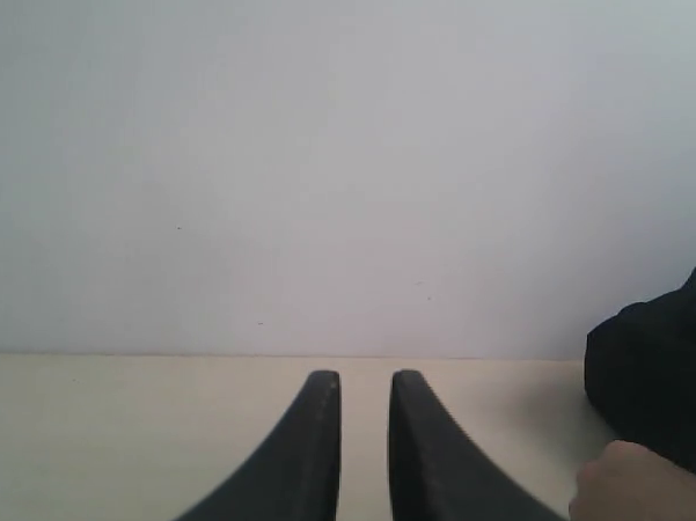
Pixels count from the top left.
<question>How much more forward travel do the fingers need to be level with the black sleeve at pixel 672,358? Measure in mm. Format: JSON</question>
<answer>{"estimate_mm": 293}</answer>
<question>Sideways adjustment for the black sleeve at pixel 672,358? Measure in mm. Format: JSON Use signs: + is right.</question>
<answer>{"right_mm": 248}</answer>
